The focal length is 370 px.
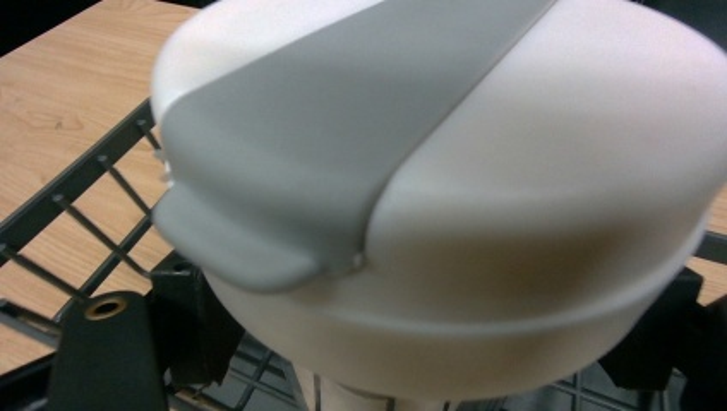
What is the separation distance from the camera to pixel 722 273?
0.20m

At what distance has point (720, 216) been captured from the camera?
22.4 cm

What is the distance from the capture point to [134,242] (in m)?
0.16

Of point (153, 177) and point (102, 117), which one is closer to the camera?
point (153, 177)

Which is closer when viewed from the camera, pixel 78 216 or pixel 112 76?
pixel 78 216

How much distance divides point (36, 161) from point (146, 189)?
98 mm

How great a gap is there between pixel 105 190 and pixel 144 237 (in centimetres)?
5.7

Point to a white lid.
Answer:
[480, 196]

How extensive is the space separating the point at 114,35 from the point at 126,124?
1.095 ft

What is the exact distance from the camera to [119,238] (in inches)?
9.03

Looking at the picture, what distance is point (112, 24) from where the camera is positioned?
0.40 metres

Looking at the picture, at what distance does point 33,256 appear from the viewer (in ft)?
0.74

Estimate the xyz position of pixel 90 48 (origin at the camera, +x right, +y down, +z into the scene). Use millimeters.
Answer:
(-273, -157, 370)

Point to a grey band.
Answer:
(343, 129)

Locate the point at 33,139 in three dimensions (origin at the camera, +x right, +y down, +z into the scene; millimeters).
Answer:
(-257, -51, 289)

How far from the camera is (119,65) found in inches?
13.70

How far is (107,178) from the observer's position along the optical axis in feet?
0.85

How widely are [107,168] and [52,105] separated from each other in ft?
0.86

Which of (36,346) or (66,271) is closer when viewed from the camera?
(36,346)
